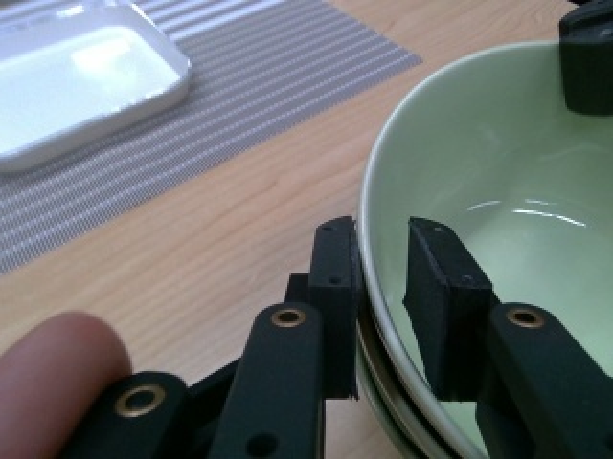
Q: Need to know the nearer one: the spot at [606, 81] or the spot at [297, 174]. Answer in a sentence.
A: The spot at [606, 81] is nearer.
Q: So how far away from us is the spot at [499, 79] in this picture in centimeters? Answer in a sentence.
A: It's about 10.7 centimetres away.
Q: In terms of distance from the camera, does the spot at [487, 226] exceed the spot at [14, 196]?
A: nope
